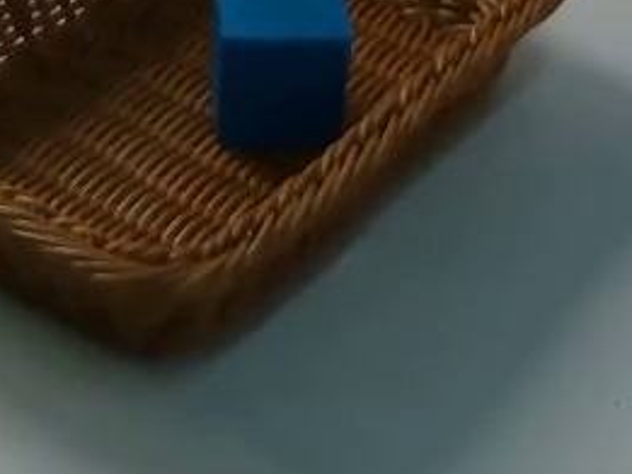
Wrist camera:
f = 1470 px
Given pixel (x=320, y=470) and pixel (x=437, y=257), the farther one from the lens is pixel (x=437, y=257).
When pixel (x=182, y=168) and pixel (x=136, y=325) are compared by distance to the camera, the closer is pixel (x=136, y=325).
The camera sees pixel (x=37, y=334) at a depth of 52.5 cm.
Looking through the camera, pixel (x=83, y=359) is about 51.8 cm away.
From the viewpoint of this photo, pixel (x=277, y=243) is 48.5 cm away.
